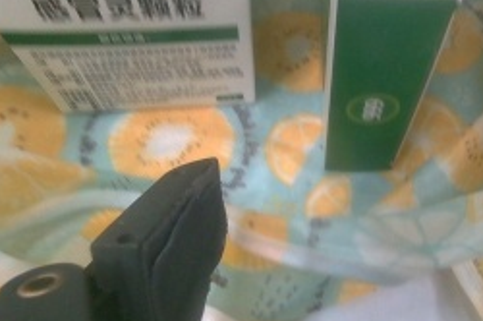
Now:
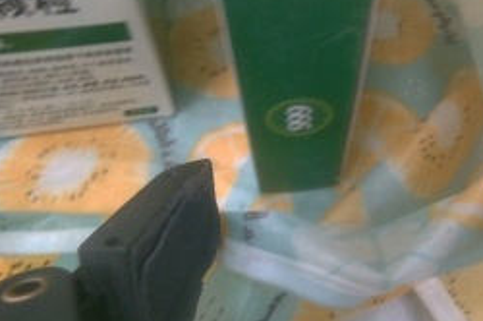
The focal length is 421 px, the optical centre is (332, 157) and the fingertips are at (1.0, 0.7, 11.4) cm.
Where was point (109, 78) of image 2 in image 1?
[212, 68]
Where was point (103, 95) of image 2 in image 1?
[204, 82]
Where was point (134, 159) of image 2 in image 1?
[221, 137]
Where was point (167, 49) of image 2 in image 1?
[254, 46]
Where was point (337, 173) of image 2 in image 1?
[391, 159]
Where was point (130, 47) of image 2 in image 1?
[234, 45]
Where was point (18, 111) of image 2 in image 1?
[137, 89]
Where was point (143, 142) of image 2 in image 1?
[229, 123]
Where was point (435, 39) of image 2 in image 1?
out of view
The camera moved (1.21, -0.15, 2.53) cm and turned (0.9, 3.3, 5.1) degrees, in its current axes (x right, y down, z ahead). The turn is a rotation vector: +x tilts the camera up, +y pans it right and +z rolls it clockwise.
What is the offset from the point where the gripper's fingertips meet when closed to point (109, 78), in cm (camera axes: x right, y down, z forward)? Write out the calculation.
Match in image 1: (212, 68)
Lens distortion: small
With the camera's turn undone = (212, 68) rotated by (-0.9, -3.3, -5.1) degrees = (178, 86)
Parallax in x = 178 − 109 = 69 px
Pixels from centre = 178 − 332 = -154 px
Depth = (focal length × move right − pixels from centre × move ahead) ÷ parallax = (421 × 1.21 − (-154) × 2.53) ÷ 69 = (509.41 − (-389.62)) ÷ 69 = 899.03 ÷ 69 = 13.0 cm
Right of the camera = (x − centre x) × depth ÷ focal length = (109 − 332) × 13.0 ÷ 421 = -6.9 cm
Down from the camera = (y − centre y) × depth ÷ focal length = (78 − 157) × 13.0 ÷ 421 = -2.4 cm
From the fingertips = (right, down, depth) − fingertips = (-6.9, -2.4, 13.0) − (1.0, 0.7, 11.4) = (-7.9, -3.1, 1.6) cm
Between the fingers? no
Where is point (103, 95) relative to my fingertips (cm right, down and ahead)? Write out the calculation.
Match in image 1: (204, 82)
Lens distortion: small
With the camera's turn undone = (204, 82) rotated by (-0.9, -3.3, -5.1) degrees = (171, 100)
Parallax in x = 171 − 103 = 68 px
Pixels from centre = 171 − 332 = -161 px
Depth = (focal length × move right − pixels from centre × move ahead) ÷ parallax = (421 × 1.21 − (-161) × 2.53) ÷ 68 = (509.41 − (-407.33)) ÷ 68 = 916.74 ÷ 68 = 13.5 cm
Right of the camera = (x − centre x) × depth ÷ focal length = (103 − 332) × 13.5 ÷ 421 = -7.3 cm
Down from the camera = (y − centre y) × depth ÷ focal length = (95 − 157) × 13.5 ÷ 421 = -2.0 cm
From the fingertips = (right, down, depth) − fingertips = (-7.3, -2.0, 13.5) − (1.0, 0.7, 11.4) = (-8.3, -2.7, 2.1) cm
Between the fingers? no
